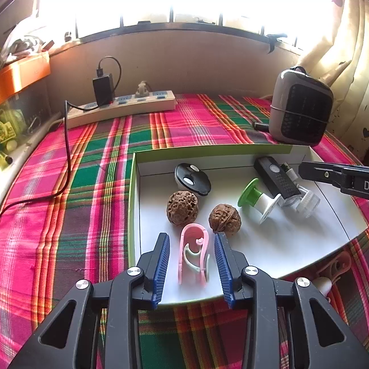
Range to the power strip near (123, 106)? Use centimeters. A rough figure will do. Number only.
32
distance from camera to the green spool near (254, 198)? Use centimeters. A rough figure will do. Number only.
15
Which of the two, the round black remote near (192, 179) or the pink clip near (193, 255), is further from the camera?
round black remote
